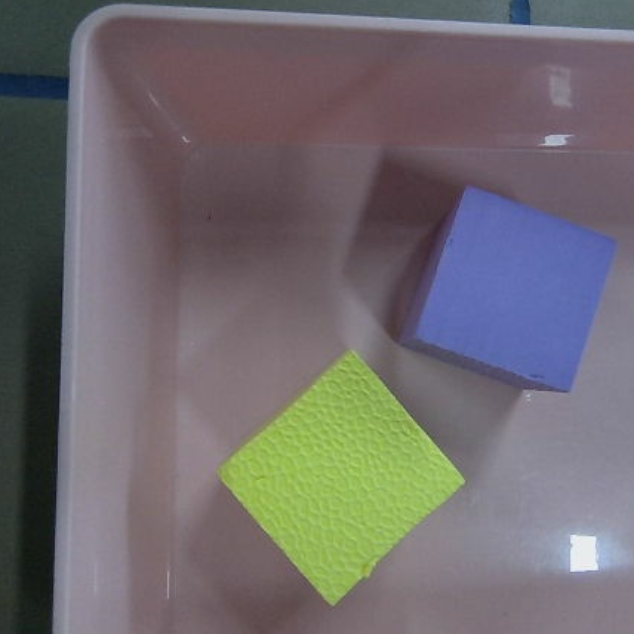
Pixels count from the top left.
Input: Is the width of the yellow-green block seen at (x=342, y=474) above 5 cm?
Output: Yep
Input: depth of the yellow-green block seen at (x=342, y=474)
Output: The depth is 23.6 cm.
